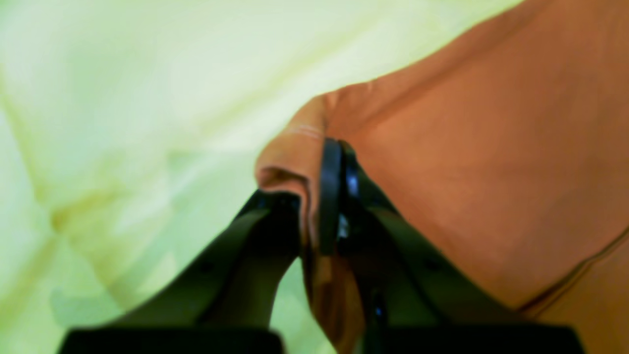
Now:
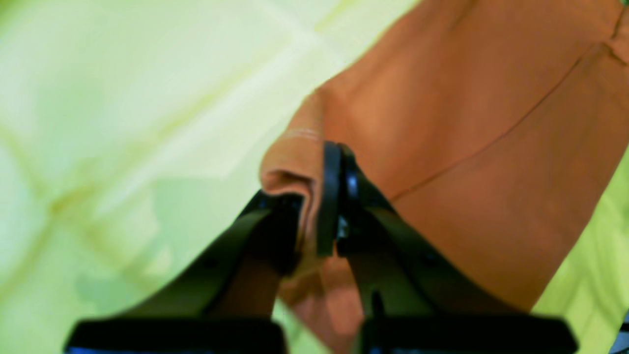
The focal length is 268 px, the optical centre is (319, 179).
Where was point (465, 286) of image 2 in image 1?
on the gripper
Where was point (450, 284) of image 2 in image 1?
on the gripper
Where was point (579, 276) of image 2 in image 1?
out of view
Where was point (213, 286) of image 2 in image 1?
on the gripper
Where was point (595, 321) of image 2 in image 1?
out of view
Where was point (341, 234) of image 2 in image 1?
on the gripper
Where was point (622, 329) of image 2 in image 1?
out of view
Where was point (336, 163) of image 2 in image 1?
on the gripper
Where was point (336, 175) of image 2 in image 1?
on the gripper
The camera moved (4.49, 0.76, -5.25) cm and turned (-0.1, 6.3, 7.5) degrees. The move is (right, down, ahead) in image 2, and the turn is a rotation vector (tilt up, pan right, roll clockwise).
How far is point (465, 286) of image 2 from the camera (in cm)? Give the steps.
Match in image 1: it moves with the camera, so can't triangulate
Depth ≈ 5.9 cm
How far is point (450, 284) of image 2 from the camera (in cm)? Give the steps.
Match in image 1: it moves with the camera, so can't triangulate
Depth ≈ 5.9 cm
